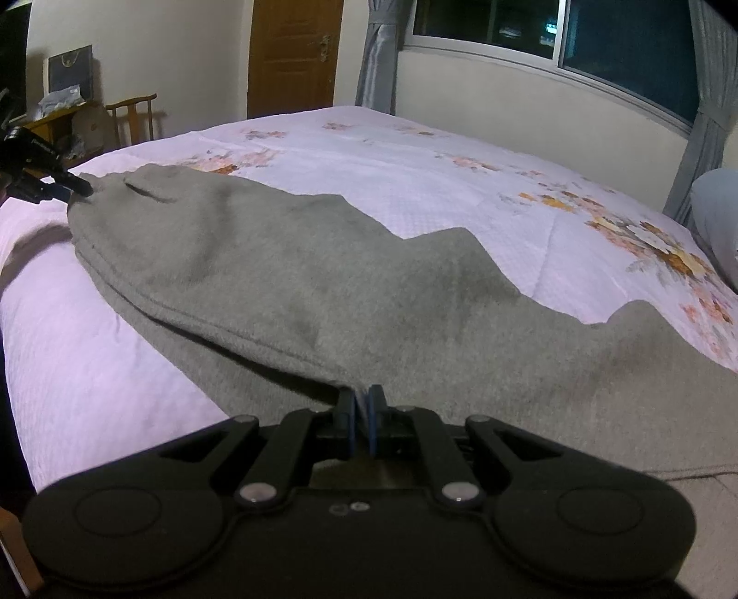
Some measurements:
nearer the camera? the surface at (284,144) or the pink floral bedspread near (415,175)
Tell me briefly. The pink floral bedspread near (415,175) is closest.
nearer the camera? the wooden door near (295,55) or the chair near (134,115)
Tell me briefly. The chair is closest.
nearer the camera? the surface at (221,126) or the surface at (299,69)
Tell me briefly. The surface at (221,126) is closest.
